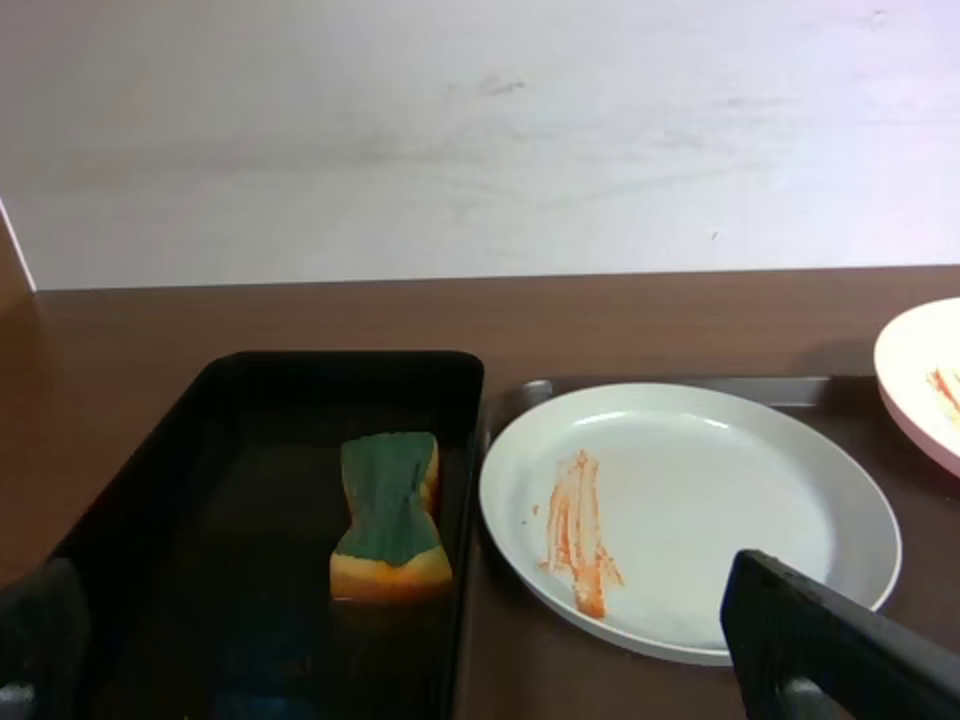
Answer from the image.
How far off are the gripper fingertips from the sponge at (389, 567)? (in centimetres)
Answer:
~20.1 cm.
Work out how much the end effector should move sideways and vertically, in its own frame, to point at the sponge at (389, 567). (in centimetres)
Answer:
Left: 0.9 cm; down: 13.6 cm.
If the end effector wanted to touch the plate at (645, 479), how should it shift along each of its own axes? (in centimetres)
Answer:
Right: 12.8 cm; down: 14.1 cm; forward: 21.9 cm.
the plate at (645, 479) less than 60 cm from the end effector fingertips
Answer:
Yes.
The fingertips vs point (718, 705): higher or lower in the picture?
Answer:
Higher.
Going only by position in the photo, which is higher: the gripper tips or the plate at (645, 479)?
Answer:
The plate at (645, 479).
